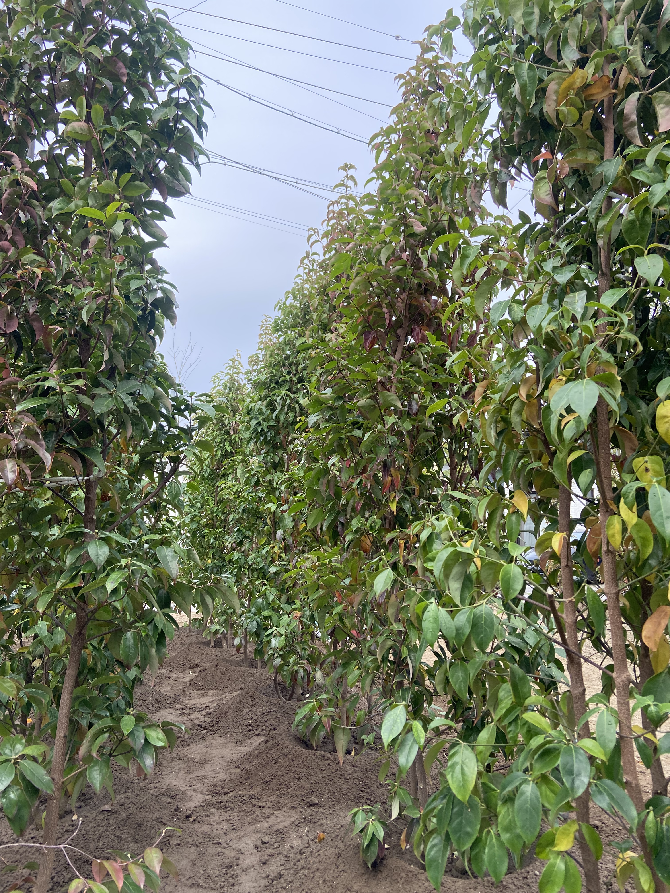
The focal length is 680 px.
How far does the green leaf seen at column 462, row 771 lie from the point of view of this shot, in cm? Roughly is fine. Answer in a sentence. From where the picture was taken, the green leaf seen at column 462, row 771 is about 112 cm away.
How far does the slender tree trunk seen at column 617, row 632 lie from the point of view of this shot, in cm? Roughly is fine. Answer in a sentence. From where the picture was taken, the slender tree trunk seen at column 617, row 632 is about 128 cm away.
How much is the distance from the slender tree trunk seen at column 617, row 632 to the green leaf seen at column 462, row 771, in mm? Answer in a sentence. The slender tree trunk seen at column 617, row 632 and the green leaf seen at column 462, row 771 are 406 mm apart.
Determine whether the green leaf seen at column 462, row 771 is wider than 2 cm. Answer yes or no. yes
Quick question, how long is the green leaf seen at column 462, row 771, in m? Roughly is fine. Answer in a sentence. The true length of the green leaf seen at column 462, row 771, not its pixel size, is 0.10 m.
